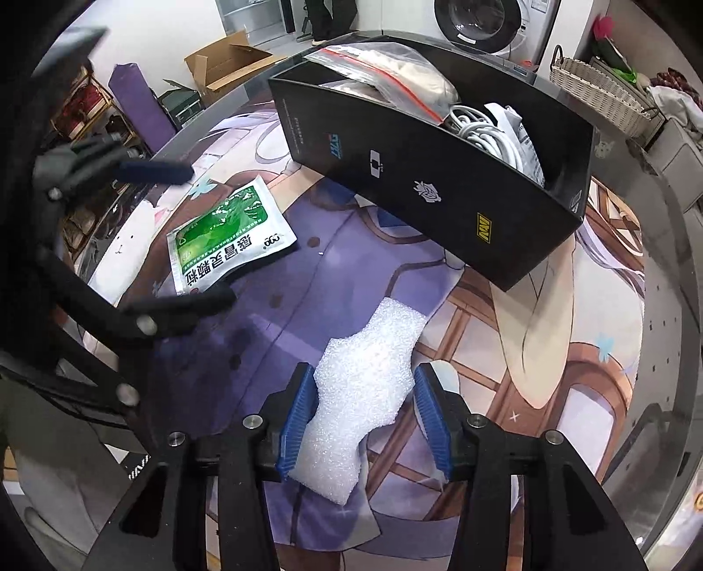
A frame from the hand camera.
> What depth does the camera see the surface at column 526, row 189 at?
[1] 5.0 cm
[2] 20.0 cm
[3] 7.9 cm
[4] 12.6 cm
3
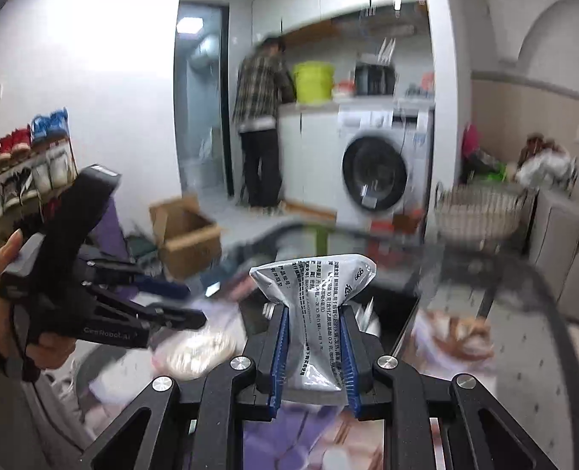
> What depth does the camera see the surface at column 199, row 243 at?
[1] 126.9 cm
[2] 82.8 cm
1
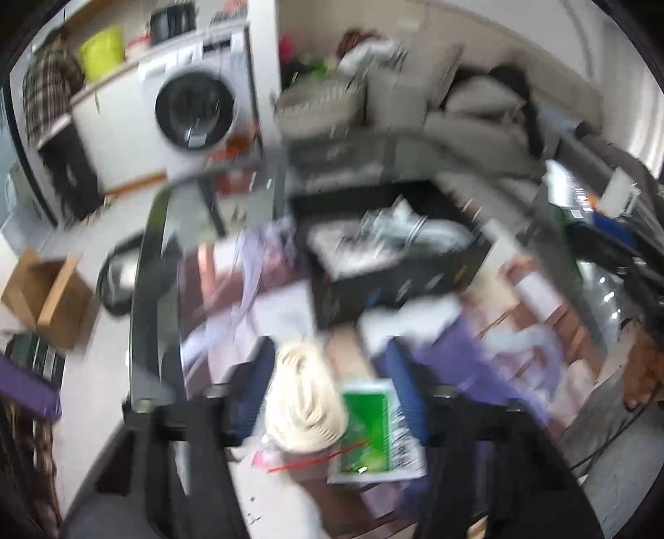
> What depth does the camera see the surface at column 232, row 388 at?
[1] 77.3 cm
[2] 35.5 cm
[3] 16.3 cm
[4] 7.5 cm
4
